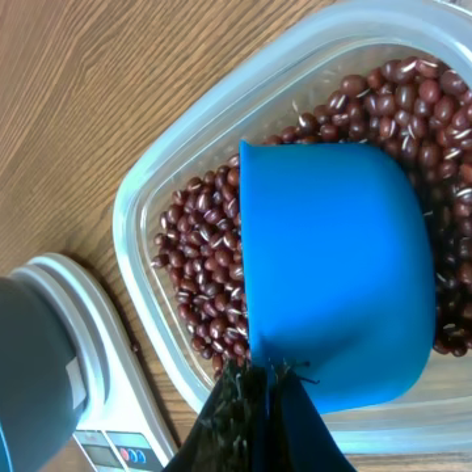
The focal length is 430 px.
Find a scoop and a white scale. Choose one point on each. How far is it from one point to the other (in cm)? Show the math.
Scoop: at (337, 257), depth ≈ 10.8 cm
White scale: at (122, 434), depth ≈ 34.8 cm
Difference across the image ≈ 21.1 cm
Depth difference = 34.8 - 10.8 = 24.0 cm
Total distance = sqrt(difference across the image^2 + depth difference^2) = sqrt(21.1^2 + 24.0^2) = 32.0 cm
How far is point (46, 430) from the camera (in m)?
0.280
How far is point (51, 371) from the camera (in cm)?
28.6
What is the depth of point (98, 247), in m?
0.331
